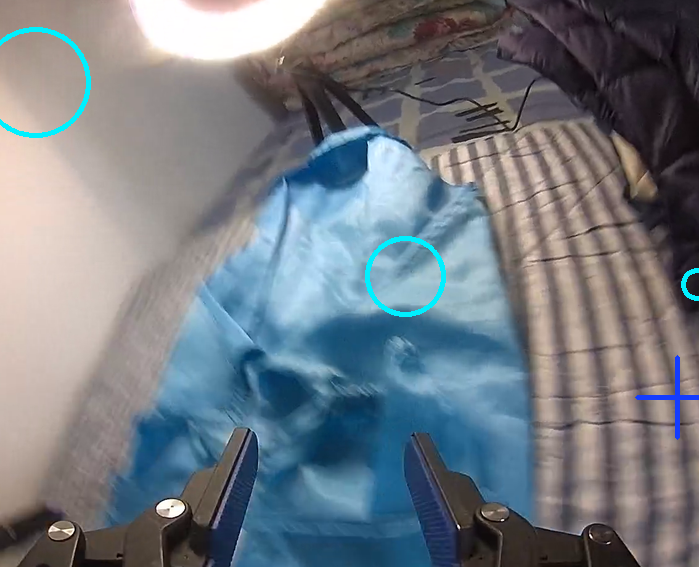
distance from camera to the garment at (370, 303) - 25.4 cm.
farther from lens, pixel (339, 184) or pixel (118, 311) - Pixel (118, 311).
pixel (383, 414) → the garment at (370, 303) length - 8.0 cm.
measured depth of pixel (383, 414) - 20.0 cm.
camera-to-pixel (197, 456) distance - 24.3 cm.
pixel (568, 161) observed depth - 30.3 cm.
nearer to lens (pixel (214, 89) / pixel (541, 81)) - Pixel (541, 81).
